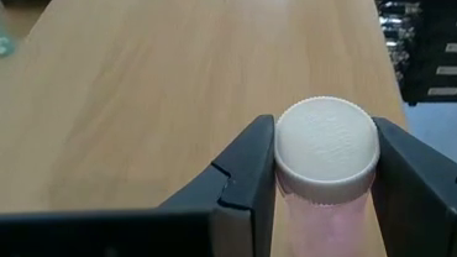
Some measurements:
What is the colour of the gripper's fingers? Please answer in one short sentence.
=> The gripper's fingers are black.
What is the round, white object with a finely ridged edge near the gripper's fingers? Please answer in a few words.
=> A bottle cap
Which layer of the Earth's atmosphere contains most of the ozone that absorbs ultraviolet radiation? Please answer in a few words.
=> The stratosphere
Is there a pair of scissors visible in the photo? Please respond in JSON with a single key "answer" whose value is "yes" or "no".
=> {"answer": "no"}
